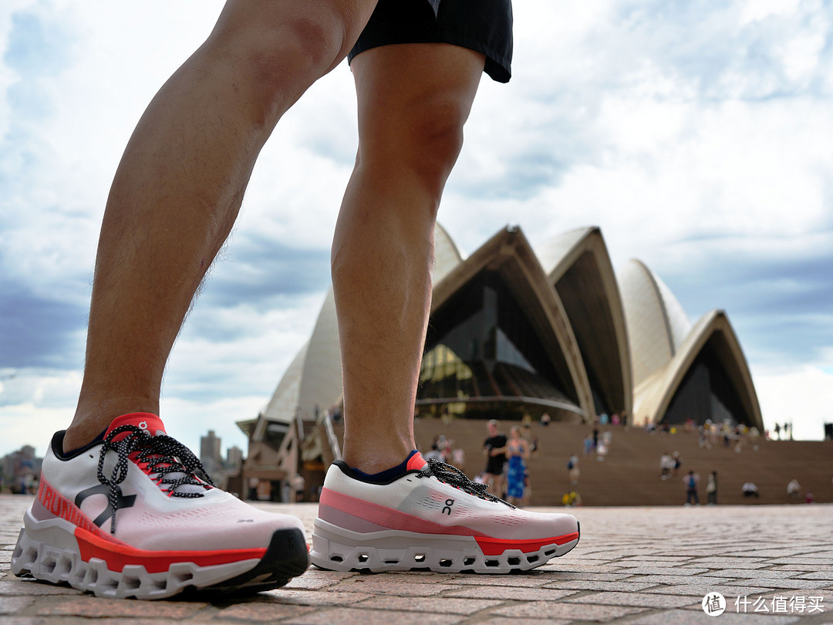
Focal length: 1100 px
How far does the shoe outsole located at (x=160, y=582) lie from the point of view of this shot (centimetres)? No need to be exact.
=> 101 cm.
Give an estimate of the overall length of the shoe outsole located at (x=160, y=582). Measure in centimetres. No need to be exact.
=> 27 cm.
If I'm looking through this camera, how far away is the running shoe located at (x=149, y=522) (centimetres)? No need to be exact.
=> 104 cm.
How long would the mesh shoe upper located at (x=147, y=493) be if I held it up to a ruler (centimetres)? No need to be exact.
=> 26 cm.
